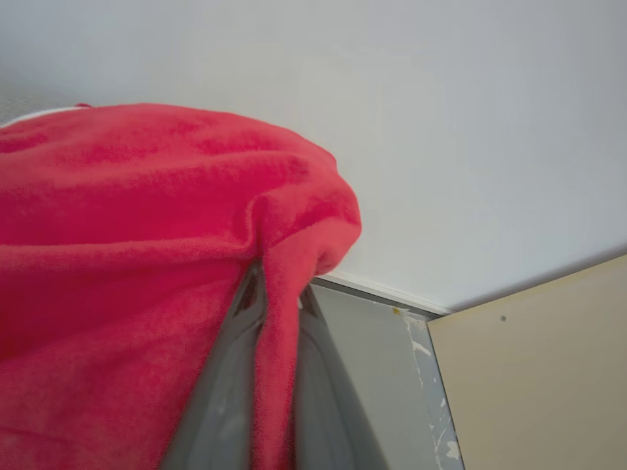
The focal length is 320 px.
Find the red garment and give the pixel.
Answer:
(63,228)

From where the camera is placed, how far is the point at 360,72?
1.138 ft

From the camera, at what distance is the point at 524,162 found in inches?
18.13

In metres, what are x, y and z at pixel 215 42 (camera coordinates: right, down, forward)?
(-0.093, -0.184, 0.310)

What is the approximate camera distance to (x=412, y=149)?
1.397 feet

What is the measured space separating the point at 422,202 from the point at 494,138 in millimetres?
121

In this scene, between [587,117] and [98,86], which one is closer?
[98,86]

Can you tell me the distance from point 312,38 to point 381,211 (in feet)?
0.868

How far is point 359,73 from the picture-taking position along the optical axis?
348 mm

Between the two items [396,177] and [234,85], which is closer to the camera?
[234,85]

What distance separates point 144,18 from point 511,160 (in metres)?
0.459

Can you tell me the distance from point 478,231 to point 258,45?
454mm

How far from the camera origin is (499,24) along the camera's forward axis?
0.326 meters

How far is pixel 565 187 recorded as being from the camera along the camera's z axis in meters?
0.507

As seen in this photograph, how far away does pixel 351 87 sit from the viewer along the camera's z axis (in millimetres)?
357

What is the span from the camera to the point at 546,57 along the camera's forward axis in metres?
0.353

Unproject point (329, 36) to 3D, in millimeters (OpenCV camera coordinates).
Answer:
(15, -188, 318)

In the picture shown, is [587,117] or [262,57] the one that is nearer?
[262,57]
